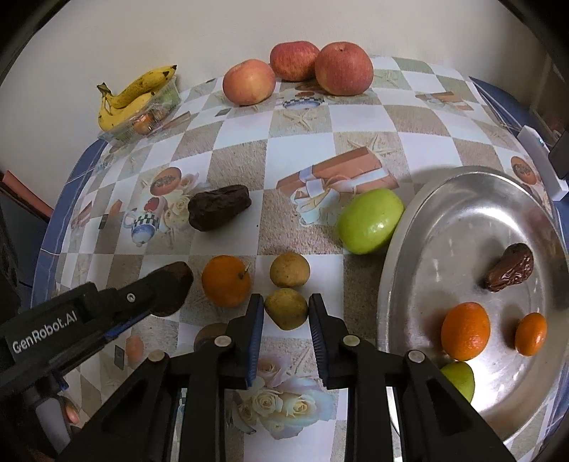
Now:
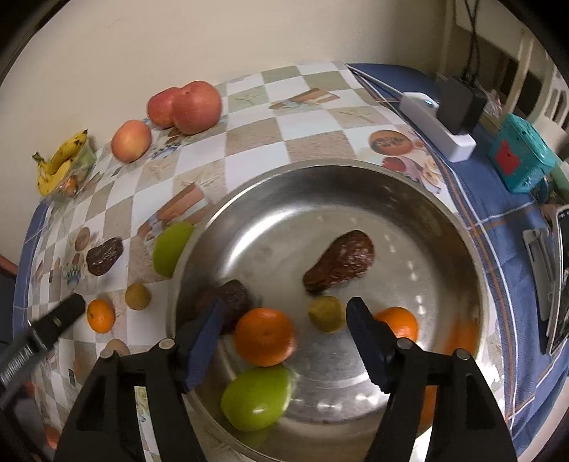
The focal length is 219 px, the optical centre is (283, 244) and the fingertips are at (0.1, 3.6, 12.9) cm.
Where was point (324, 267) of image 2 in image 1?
[509, 270]
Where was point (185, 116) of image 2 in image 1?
[341, 72]
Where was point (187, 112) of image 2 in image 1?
[343, 69]
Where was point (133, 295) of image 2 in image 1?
[298, 266]
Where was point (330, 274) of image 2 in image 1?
[512, 276]
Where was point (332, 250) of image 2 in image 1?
[513, 256]
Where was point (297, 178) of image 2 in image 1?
[483, 182]
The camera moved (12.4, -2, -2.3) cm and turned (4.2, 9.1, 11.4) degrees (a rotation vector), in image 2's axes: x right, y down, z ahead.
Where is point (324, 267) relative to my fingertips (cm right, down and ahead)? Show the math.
Same point in image 1: (509, 270)
Lens distortion: too large to triangulate
Depth ≈ 14.1 cm
Right of the camera = (x - centre x) · depth / focal length = (324 - 283) · 14.1 / 219 = 2.6 cm
Down from the camera = (y - centre y) · depth / focal length = (267 - 244) · 14.1 / 219 = 1.5 cm
Offset = (right, down, depth) - fingertips = (2.6, 1.5, 14.1) - (0.1, 3.6, 12.9) = (2.5, -2.1, 1.2) cm
Would the fingertips close on that exact spot? no
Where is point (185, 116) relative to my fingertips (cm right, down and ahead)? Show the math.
Same point in image 1: (341, 72)
Lens distortion: too large to triangulate
Depth ≈ 23.0 cm
Right of the camera ≈ -12.8 cm
Down from the camera ≈ -16.9 cm
Offset = (right, down, depth) - fingertips = (-12.8, -16.9, 23.0) - (0.1, 3.6, 12.9) = (-12.9, -20.5, 10.1) cm
Would the fingertips close on that exact spot? no
